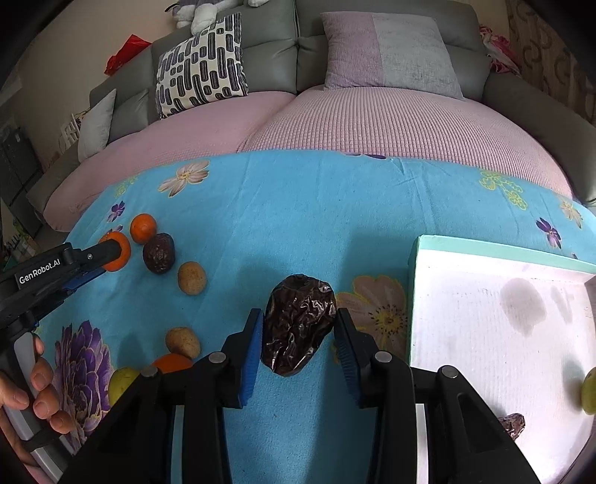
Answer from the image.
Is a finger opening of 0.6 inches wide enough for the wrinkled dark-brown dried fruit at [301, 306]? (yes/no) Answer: No.
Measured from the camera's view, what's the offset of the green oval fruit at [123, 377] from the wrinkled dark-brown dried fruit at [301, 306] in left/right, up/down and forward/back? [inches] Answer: 4.6 inches to the left, 2.2 inches down and 0.3 inches back.
